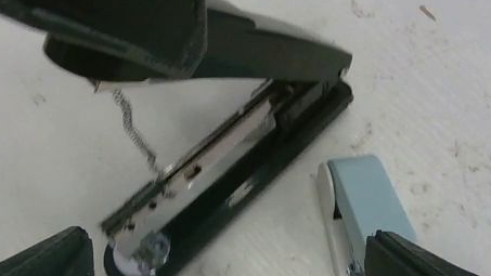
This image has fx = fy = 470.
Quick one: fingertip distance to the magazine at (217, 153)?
8.9 cm.

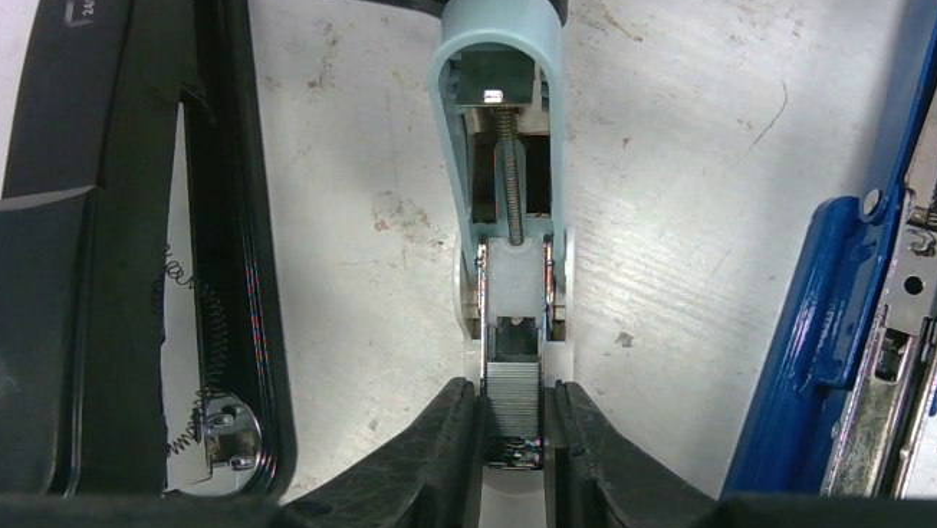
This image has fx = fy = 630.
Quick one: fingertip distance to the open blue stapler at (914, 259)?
9.2 cm.

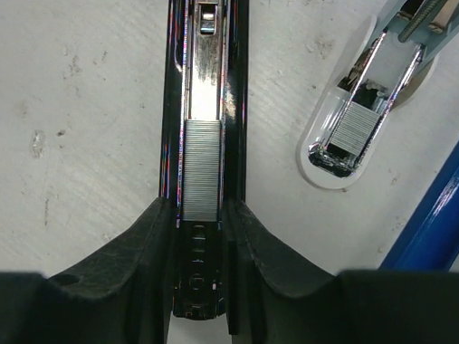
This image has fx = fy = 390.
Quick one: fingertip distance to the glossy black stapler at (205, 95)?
4.1 cm.

